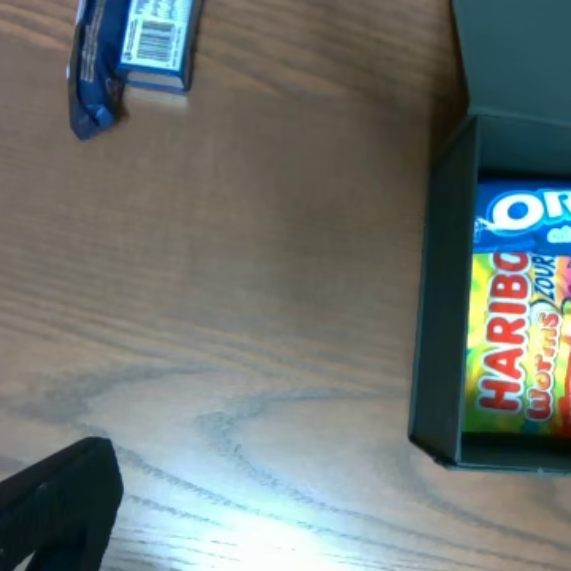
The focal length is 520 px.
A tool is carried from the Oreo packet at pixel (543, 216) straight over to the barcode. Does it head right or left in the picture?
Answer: Left.
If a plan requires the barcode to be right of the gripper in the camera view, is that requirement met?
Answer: No.
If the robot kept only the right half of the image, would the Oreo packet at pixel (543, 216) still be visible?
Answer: Yes.
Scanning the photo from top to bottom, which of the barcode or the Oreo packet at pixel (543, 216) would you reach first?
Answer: The barcode.
